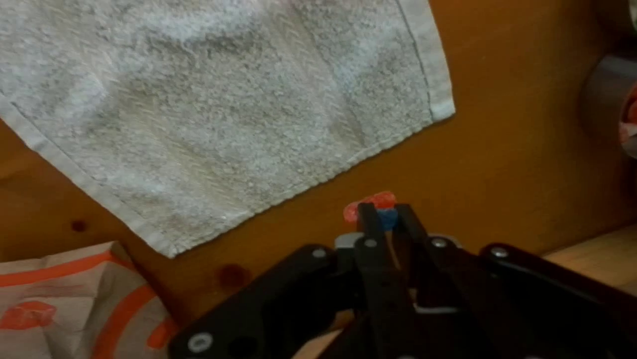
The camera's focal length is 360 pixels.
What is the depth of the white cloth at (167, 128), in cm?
21.0
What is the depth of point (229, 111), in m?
0.213
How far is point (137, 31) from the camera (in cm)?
18.7
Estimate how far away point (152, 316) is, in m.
0.254
